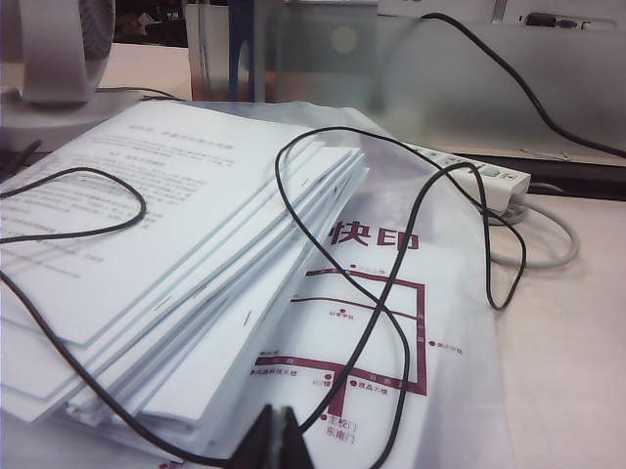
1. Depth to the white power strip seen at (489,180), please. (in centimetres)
45 cm
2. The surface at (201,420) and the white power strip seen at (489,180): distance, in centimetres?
37 cm
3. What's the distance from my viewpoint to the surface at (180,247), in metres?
0.26 m
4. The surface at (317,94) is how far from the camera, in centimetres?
64 cm
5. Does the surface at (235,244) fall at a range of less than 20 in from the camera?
yes
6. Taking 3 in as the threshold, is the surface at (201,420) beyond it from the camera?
yes
